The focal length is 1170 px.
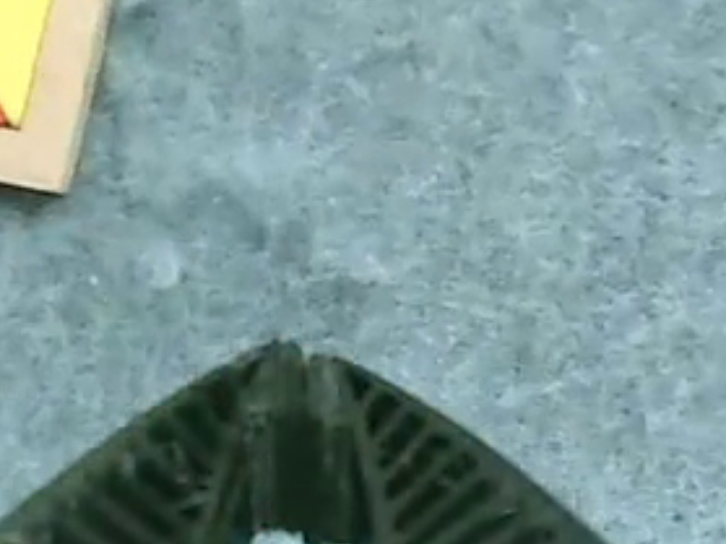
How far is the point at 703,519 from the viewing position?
225 mm

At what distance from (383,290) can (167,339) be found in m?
0.042

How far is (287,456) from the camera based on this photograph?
0.380ft

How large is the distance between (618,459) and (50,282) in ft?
0.367

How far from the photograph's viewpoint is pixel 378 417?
0.118 meters

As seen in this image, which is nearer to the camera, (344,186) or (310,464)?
(310,464)

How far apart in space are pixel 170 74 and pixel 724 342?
4.62 inches

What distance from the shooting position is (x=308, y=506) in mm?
116

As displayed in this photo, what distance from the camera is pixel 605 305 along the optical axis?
0.735 ft

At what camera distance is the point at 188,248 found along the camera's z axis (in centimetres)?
22.3

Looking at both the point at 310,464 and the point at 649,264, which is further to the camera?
the point at 649,264

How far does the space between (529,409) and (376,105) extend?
0.065 m

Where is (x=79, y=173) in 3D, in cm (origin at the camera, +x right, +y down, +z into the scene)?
(-5.4, -1.9, 22.3)

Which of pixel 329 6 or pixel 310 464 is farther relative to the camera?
pixel 329 6

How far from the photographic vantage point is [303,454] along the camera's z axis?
0.382 feet

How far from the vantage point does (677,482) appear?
225 mm

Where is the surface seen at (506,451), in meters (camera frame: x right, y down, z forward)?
(0.027, 0.034, 0.225)

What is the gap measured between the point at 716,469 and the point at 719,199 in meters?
0.051

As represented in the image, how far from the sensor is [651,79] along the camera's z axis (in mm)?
223

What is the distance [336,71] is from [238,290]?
4.6 centimetres

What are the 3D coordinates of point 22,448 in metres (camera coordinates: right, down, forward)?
(-0.063, 0.032, 0.223)
